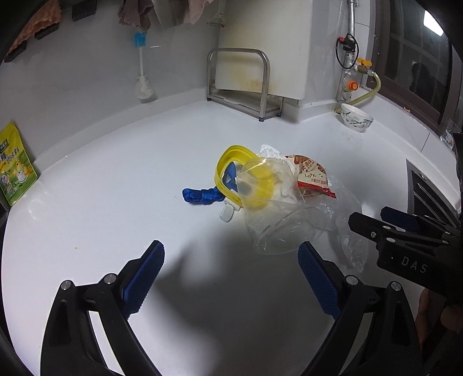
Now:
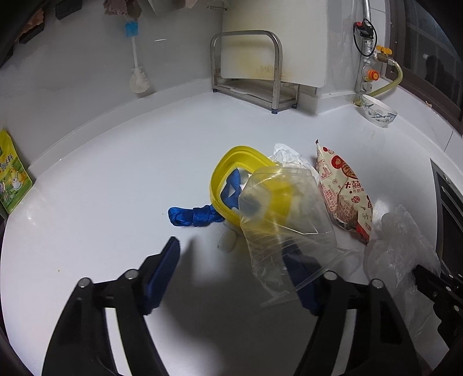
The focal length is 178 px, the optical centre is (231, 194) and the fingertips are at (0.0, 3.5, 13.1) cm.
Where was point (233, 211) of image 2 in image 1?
[231, 191]
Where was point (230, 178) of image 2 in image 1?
[228, 168]
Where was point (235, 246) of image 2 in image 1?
[232, 217]
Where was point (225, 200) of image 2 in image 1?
[225, 184]
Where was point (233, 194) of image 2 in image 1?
[230, 180]
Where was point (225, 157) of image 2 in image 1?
[225, 153]
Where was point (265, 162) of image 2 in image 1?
[254, 157]
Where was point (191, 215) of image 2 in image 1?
[200, 194]
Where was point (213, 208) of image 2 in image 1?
[217, 190]
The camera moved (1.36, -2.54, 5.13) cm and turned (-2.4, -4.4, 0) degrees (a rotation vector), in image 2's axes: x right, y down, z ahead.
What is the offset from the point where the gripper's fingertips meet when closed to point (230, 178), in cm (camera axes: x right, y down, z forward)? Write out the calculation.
In image 1: (228, 168)
Lens distortion: small
Corrected for the turn = (228, 168) rotated by (2.4, 4.4, 0) degrees = (242, 160)
Parallax in y = 160 − 178 = -18 px
Pixels from centre = 160 − 194 = -34 px
Depth = (focal length × move down − pixels from centre × move ahead) / parallax = (178 × (-2.54) − (-34) × 5.13) / (-18) = (-452.12 − (-174.42)) / (-18) = -277.7 / (-18) = 15.4 cm
Right of the camera = (x − centre x) × depth / focal length = (230 − 231) × 15.4 / 178 = -0.1 cm
Down from the camera = (y − centre y) × depth / focal length = (178 − 194) × 15.4 / 178 = -1.4 cm
Offset = (right, down, depth) − fingertips = (-0.1, -1.4, 15.4) − (0.0, 3.5, 13.1) = (-0.1, -4.9, 2.3) cm
Would the fingertips close on that exact spot? no
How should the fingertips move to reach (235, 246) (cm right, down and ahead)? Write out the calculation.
In image 1: (232, 217)
Lens distortion: small
Corrected for the turn = (232, 217) rotated by (2.4, 4.4, 0) degrees = (246, 210)
Parallax in y = 210 − 246 = -36 px
Pixels from centre = 210 − 194 = 16 px
Depth = (focal length × move down − pixels from centre × move ahead) / parallax = (178 × (-2.54) − 16 × 5.13) / (-36) = (-452.12 − 82.08) / (-36) = -534.2 / (-36) = 14.8 cm
Right of the camera ≈ 0.3 cm
Down from the camera ≈ 4.5 cm
Offset = (right, down, depth) − fingertips = (0.3, 4.5, 14.8) − (0.0, 3.5, 13.1) = (0.3, 1.0, 1.7) cm
Would the fingertips close on that exact spot? maybe
